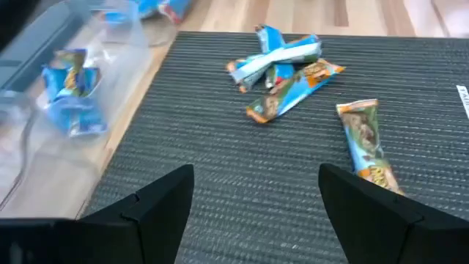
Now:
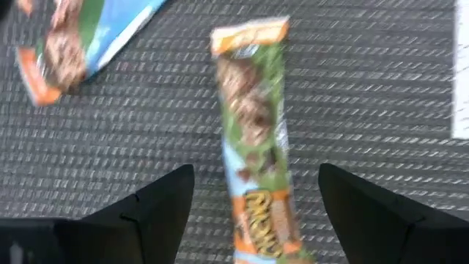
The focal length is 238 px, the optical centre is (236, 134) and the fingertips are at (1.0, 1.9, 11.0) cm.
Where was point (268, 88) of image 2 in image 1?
[372, 124]
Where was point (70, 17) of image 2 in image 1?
[278, 92]
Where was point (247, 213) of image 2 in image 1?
[371, 175]
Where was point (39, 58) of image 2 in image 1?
[258, 106]
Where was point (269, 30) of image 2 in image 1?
[369, 102]
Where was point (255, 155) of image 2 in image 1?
[370, 151]
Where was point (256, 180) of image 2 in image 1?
[374, 161]
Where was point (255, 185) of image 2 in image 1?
[373, 163]
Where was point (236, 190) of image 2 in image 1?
[363, 165]
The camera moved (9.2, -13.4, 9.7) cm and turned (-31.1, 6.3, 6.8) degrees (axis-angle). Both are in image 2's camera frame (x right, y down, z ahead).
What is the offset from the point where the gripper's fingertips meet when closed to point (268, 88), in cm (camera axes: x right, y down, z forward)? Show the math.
Match in image 1: (372, 124)
Lens distortion: small
Corrected for the turn = (372, 124) rotated by (31.1, -6.3, -6.8) degrees = (352, -37)
Shift in y = -37 - 88 = -125 px
Pixels from centre = -37 - 134 = -171 px
Depth = (focal length * move down - pixels from centre * move ahead) / shift = (238 * (-13.4) - (-171) * 9.7) / (-125) = (-3189.2 - (-1658.7)) / (-125) = -1530.5 / (-125) = 12.2 cm
Right of the camera = (x - centre x) * depth / focal length = (268 - 236) * 12.2 / 238 = 1.6 cm
Down from the camera = (y - centre y) * depth / focal length = (88 - 134) * 12.2 / 238 = -2.4 cm
From the fingertips = (right, down, depth) - fingertips = (1.6, -2.4, 12.2) - (1.0, 1.9, 11.0) = (0.6, -4.3, 1.2) cm
Between the fingers? no
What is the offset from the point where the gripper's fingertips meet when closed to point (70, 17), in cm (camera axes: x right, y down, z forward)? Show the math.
Match in image 1: (278, 92)
Lens distortion: small
Corrected for the turn = (278, 92) rotated by (31.1, -6.3, -6.8) degrees = (243, -77)
Shift in x = 243 - 70 = 173 px
Pixels from centre = 243 - 236 = 7 px
Depth = (focal length * move right - pixels from centre * move ahead) / shift = (238 * 9.2 - 7 * 9.7) / 173 = (2189.6 - 67.9) / 173 = 2121.7 / 173 = 12.3 cm
Right of the camera = (x - centre x) * depth / focal length = (70 - 236) * 12.3 / 238 = -8.6 cm
Down from the camera = (y - centre y) * depth / focal length = (17 - 134) * 12.3 / 238 = -6.0 cm
From the fingertips = (right, down, depth) - fingertips = (-8.6, -6.0, 12.3) - (1.0, 1.9, 11.0) = (-9.6, -7.9, 1.3) cm
Between the fingers? no
